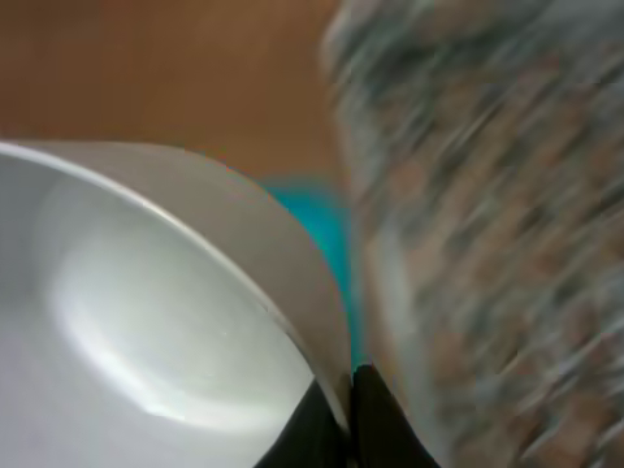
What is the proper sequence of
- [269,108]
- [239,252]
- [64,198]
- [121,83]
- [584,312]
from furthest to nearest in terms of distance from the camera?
[121,83] > [269,108] > [584,312] > [64,198] > [239,252]

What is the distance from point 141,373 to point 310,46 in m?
0.360

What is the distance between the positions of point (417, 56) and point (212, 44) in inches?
8.46

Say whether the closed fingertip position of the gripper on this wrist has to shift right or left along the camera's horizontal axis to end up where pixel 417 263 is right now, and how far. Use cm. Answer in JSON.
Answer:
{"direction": "right", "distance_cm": 7.6}

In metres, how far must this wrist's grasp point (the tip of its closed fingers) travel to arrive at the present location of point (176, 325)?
0.064

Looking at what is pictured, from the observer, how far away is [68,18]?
0.482 meters

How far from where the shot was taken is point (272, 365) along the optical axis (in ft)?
0.425

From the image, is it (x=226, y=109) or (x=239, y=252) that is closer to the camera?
(x=239, y=252)

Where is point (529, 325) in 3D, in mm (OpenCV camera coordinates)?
(159, 67, 295)

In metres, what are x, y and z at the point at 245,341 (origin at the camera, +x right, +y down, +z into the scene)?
(-0.020, 0.032, 0.129)

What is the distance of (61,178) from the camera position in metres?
0.119

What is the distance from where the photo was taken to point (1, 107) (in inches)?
18.42

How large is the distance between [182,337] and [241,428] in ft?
0.111

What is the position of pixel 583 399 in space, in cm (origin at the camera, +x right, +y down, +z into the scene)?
(19.1, 11.7, 28.0)

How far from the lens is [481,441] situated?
28.9 cm

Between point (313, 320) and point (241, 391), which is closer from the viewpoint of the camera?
point (313, 320)

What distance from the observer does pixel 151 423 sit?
13.8 centimetres

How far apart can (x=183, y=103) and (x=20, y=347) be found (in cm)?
33.4

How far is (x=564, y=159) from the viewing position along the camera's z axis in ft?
1.061

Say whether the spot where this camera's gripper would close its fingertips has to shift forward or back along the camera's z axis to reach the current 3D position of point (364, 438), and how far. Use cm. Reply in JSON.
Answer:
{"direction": "back", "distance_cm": 3.2}

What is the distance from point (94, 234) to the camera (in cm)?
12.8

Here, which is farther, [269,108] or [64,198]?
[269,108]

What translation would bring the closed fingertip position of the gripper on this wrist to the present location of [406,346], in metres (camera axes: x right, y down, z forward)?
(0.064, 0.051, 0.220)

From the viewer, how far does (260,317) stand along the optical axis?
12.5 cm

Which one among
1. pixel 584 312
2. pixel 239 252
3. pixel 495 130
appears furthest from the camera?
pixel 495 130

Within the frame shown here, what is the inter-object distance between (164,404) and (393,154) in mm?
272

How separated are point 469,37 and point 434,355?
258 mm
